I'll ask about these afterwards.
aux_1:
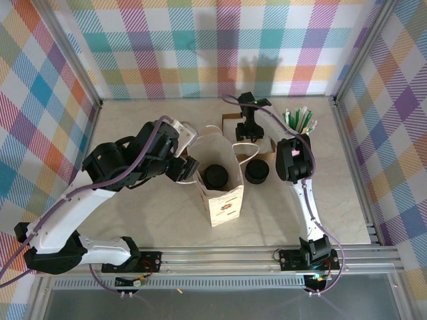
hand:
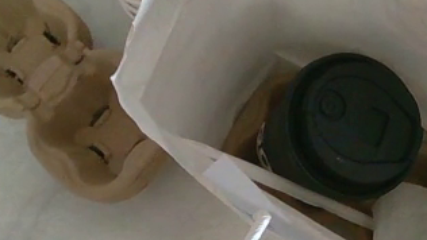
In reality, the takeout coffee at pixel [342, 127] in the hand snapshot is 85 mm wide.
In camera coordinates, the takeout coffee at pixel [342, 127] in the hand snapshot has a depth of 300 mm.
